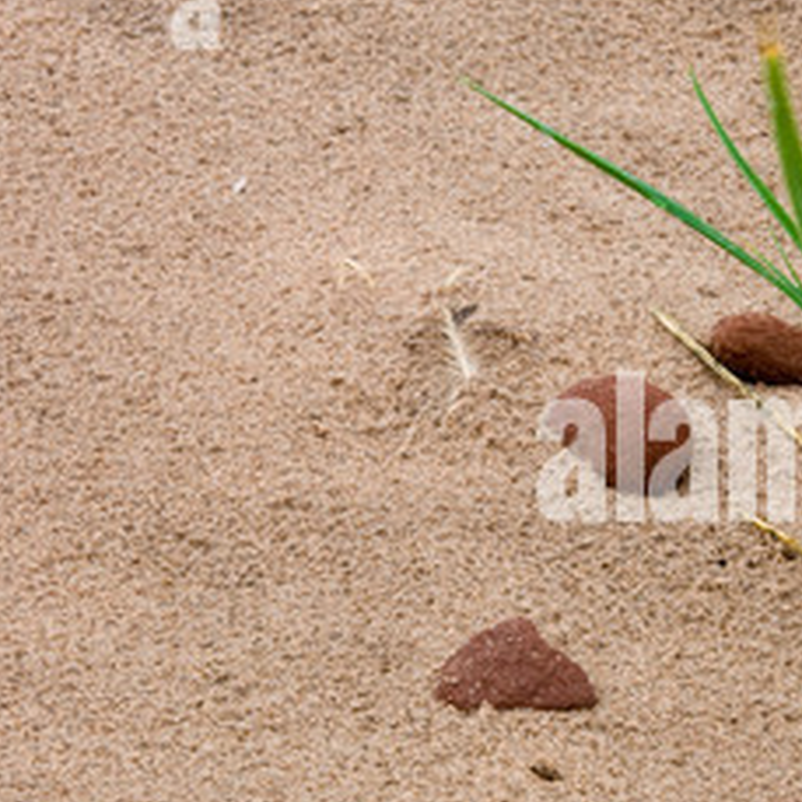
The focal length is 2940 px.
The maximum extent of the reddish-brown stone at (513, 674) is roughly 5 cm.
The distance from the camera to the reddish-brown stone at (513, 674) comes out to 101 cm.
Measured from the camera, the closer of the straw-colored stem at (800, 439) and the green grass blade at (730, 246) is the green grass blade.
